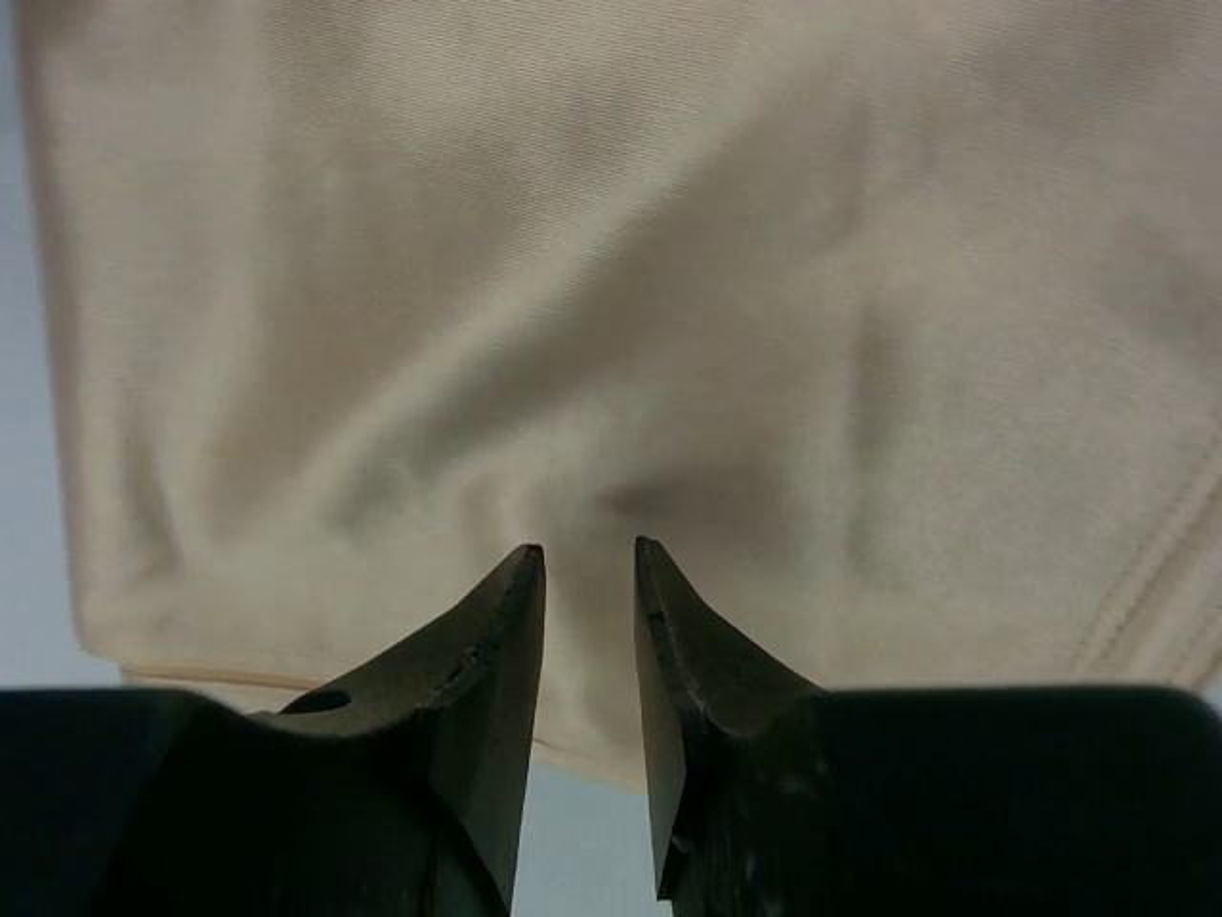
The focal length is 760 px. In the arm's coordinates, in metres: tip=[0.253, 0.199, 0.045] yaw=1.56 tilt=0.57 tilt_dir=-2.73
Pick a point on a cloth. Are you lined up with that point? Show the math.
Cloth: at (825, 295)
Spot straight below the gripper: (613, 520)
Offset right in the image ~ 0.040 m
Offset up in the image ~ 0.049 m
Image right, in the arm's axes = (cos(yaw), sin(yaw)) = (cos(1.56), sin(1.56)) = (0.011, 1.000)
Image up, in the arm's axes = (-sin(yaw), cos(yaw)) = (-1.000, 0.011)
Move = offset right * image right + offset up * image up = 0.040 * (0.011, 1.000) + 0.049 * (-1.000, 0.011) = (-0.049, 0.041) m
Target = tip + move = (0.253, 0.199) + (-0.049, 0.041) = (0.204, 0.240) m
Distance to move = sqrt((-0.049)**2 + 0.041**2) = 0.064 m
Lined up (within 0.02 m)? 0.064 >= 0.02, so no
